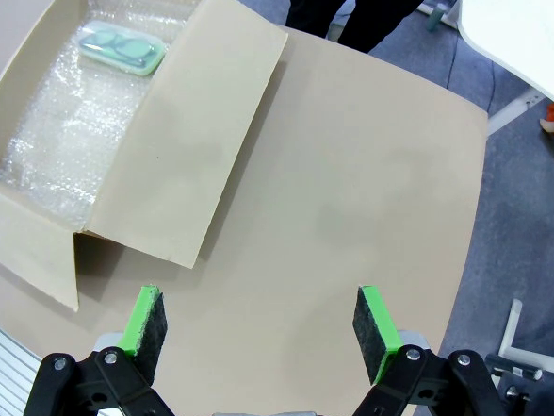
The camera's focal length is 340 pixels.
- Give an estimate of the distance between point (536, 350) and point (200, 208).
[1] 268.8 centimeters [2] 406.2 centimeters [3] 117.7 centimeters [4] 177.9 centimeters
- 4
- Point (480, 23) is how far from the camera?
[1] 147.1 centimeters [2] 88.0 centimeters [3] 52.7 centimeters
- 3
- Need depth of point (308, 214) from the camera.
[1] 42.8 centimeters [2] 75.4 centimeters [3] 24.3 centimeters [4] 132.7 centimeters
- 1
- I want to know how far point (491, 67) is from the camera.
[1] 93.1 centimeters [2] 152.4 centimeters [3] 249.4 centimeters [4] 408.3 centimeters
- 2
